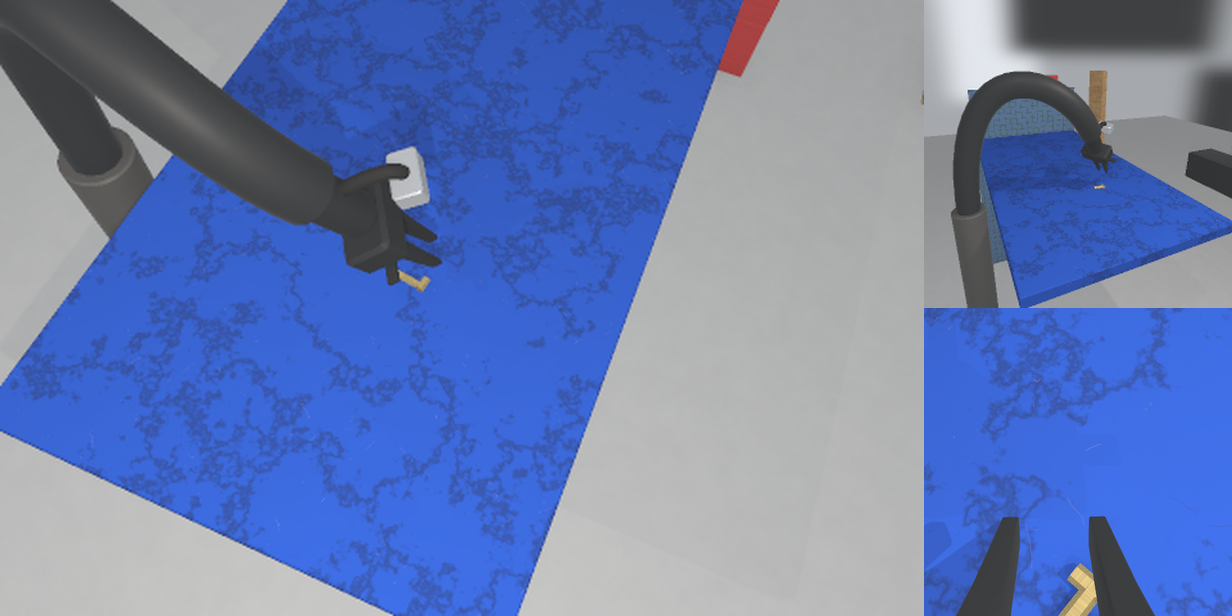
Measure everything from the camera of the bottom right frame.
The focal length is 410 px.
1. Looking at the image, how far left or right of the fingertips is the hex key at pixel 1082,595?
Maybe 1.3 cm right.
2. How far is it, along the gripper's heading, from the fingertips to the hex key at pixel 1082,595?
It's 2.4 cm.
